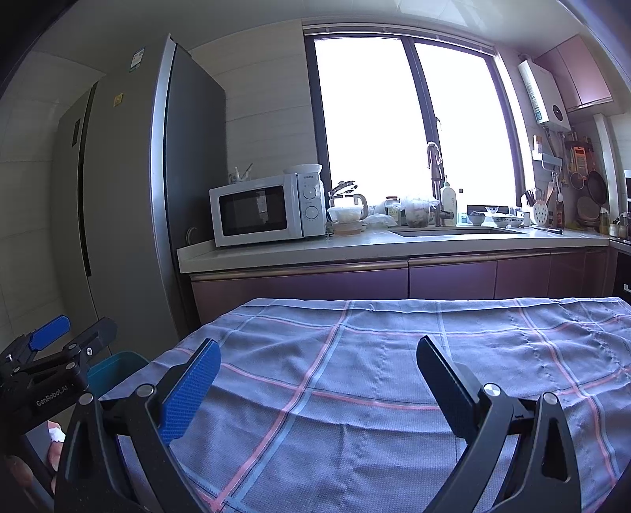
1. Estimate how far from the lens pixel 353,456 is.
~15.5 centimetres
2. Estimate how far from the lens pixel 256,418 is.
~20.4 centimetres
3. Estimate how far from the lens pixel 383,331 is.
~35.6 centimetres
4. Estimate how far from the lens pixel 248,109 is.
~110.5 centimetres
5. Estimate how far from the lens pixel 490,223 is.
~106.9 centimetres
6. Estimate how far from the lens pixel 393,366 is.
~27.2 centimetres
